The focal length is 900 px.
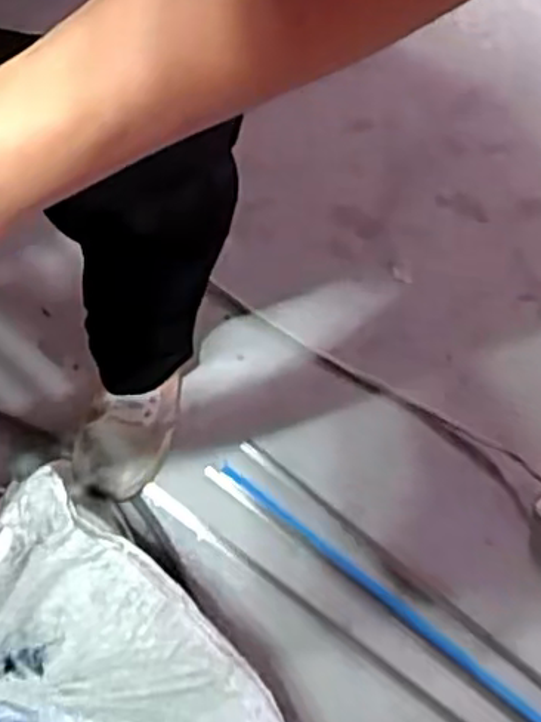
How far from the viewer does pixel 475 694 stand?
1152mm

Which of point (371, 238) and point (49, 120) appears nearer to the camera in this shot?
point (49, 120)

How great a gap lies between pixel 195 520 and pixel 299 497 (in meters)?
0.13

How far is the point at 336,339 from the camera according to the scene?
1.25 meters

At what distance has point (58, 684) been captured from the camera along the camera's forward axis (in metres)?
0.86

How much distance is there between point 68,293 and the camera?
122.0cm

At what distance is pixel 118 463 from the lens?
43.74 inches

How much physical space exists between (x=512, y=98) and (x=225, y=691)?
1061 mm

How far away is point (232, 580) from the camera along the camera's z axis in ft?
3.81

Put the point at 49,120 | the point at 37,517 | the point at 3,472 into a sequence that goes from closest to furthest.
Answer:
the point at 49,120 < the point at 37,517 < the point at 3,472

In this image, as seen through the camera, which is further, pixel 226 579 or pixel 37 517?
pixel 226 579

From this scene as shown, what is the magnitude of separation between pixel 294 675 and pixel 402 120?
799mm

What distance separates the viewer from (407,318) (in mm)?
1269

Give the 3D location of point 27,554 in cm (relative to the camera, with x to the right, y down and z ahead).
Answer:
(-22.1, 17.0, 83.3)

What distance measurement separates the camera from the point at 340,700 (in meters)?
1.13

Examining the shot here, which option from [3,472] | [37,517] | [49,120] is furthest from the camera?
[3,472]

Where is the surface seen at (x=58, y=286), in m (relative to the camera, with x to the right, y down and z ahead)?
(-0.292, -0.102, 1.217)

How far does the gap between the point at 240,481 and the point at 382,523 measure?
0.18m

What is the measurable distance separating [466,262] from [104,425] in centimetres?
56.1

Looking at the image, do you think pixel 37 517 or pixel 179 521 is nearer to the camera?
pixel 37 517

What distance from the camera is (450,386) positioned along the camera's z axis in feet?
4.08

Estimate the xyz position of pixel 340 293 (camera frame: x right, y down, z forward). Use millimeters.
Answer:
(96, -98, 1280)

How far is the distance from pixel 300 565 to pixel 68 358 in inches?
15.34
